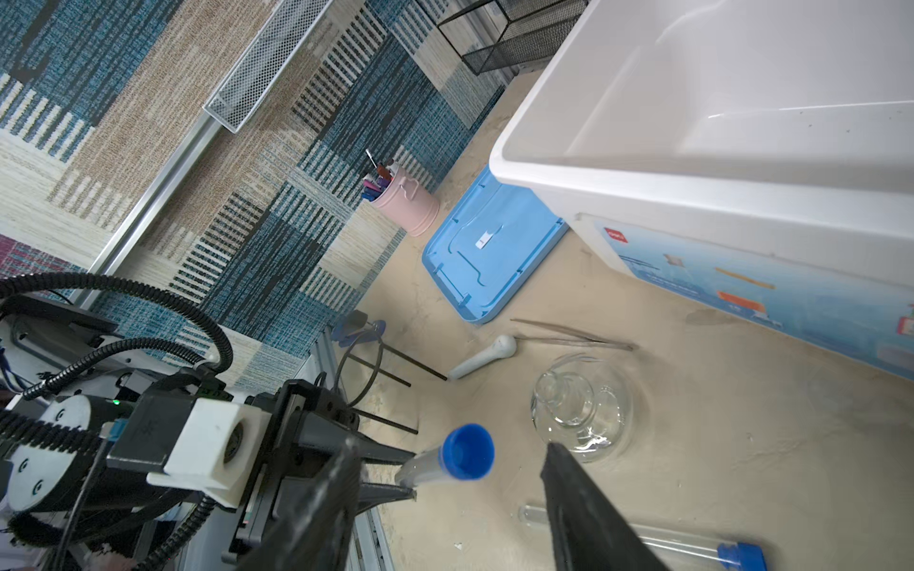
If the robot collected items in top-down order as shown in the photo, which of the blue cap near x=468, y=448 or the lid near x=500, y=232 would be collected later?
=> the blue cap
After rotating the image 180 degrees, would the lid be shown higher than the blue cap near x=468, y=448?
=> no
